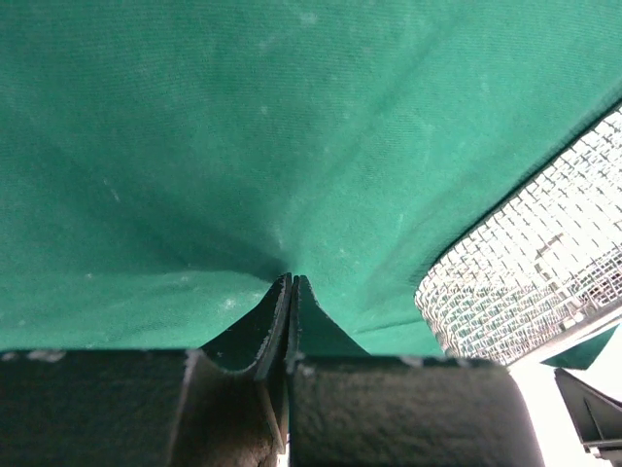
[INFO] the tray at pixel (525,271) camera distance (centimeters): 17.3
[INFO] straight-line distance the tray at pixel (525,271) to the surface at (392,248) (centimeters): 6.3
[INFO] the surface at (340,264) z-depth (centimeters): 16.5
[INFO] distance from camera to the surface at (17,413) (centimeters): 3.0
